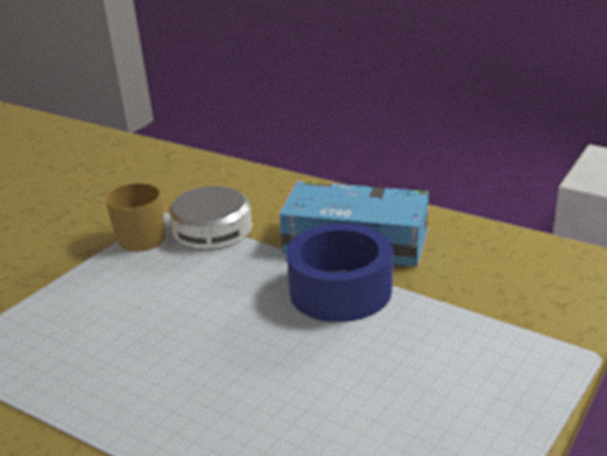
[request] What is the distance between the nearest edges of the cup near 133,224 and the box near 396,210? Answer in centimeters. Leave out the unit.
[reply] 12.8
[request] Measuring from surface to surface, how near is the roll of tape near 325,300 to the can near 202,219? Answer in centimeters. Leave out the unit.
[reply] 9.2
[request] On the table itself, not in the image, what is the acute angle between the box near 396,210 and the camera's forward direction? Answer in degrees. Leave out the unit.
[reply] 73
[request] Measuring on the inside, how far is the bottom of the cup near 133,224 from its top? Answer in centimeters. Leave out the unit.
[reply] 4.6
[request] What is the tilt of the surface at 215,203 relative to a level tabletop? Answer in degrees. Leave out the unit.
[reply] 0
